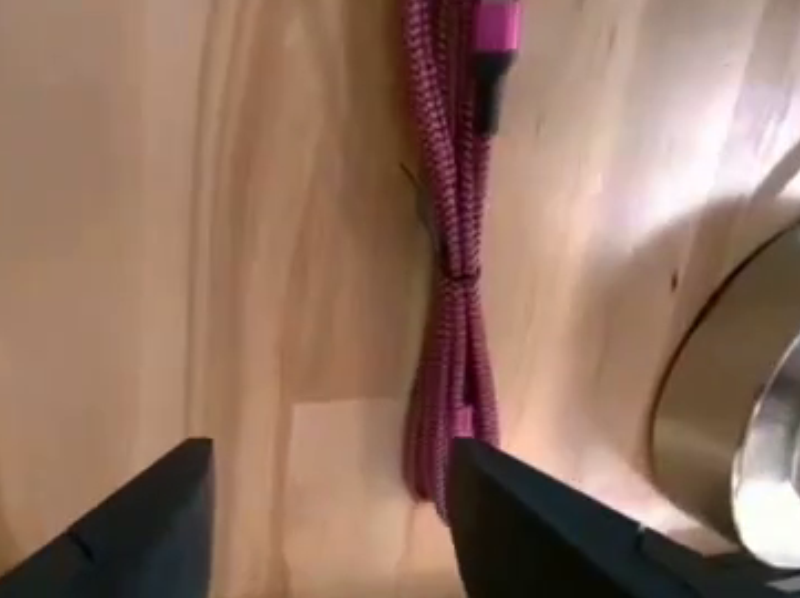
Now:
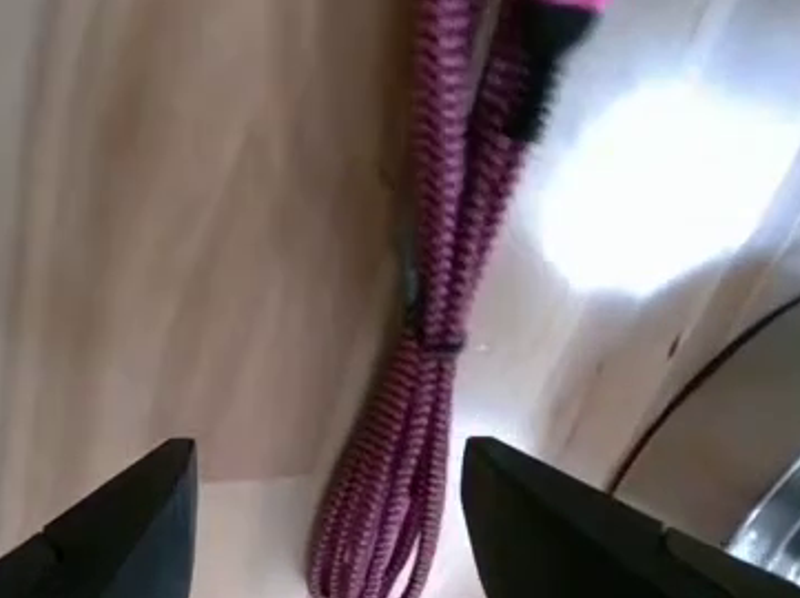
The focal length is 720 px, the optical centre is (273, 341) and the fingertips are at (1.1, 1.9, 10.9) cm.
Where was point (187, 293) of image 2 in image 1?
[293, 259]
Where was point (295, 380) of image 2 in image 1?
[373, 319]
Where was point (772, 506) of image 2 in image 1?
[777, 400]
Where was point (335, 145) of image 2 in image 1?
[371, 150]
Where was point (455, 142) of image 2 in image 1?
[442, 141]
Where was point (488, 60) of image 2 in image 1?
[457, 87]
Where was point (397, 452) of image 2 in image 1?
[450, 362]
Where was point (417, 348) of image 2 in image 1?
[449, 282]
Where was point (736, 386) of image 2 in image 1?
[736, 309]
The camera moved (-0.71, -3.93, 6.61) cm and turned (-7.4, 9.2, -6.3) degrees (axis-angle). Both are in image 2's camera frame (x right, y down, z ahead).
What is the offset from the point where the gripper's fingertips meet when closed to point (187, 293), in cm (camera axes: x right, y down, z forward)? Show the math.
Same point in image 1: (293, 259)
Lens distortion: small
With the camera's turn undone = (293, 259) rotated by (7.4, -9.2, 6.3) degrees = (190, 158)
Disparity in y = 158 - 293 = -135 px
Pixels from centre = 158 - 341 = -183 px
Depth = (focal length · move down - pixels from centre · move ahead) / disparity = (720 · (-3.93) - (-183) · 6.61) / (-135) = (-2829.6 - (-1209.63)) / (-135) = -1619.97 / (-135) = 12.0 cm
Right of the camera = (x - centre x) · depth / focal length = (187 - 273) · 12.0 / 720 = -1.4 cm
Down from the camera = (y - centre y) · depth / focal length = (293 - 341) · 12.0 / 720 = -0.8 cm
From the fingertips = (right, down, depth) - fingertips = (-1.4, -0.8, 12.0) - (1.1, 1.9, 10.9) = (-2.5, -2.7, 1.1) cm
If I closed now, would that point be between the fingertips? no
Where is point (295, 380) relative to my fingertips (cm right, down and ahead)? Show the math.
Same point in image 1: (373, 319)
Lens distortion: small
With the camera's turn undone = (373, 319) rotated by (7.4, -9.2, 6.3) degrees = (264, 231)
Disparity in y = 231 - 380 = -149 px
Pixels from centre = 231 - 341 = -110 px
Depth = (focal length · move down - pixels from centre · move ahead) / disparity = (720 · (-3.93) - (-110) · 6.61) / (-149) = (-2829.6 - (-727.1)) / (-149) = -2102.5 / (-149) = 14.1 cm
Right of the camera = (x - centre x) · depth / focal length = (295 - 273) · 14.1 / 720 = 0.4 cm
Down from the camera = (y - centre y) · depth / focal length = (380 - 341) · 14.1 / 720 = 0.8 cm
From the fingertips = (right, down, depth) - fingertips = (0.4, 0.8, 14.1) - (1.1, 1.9, 10.9) = (-0.7, -1.1, 3.2) cm
If I closed now, would that point be between the fingertips? no
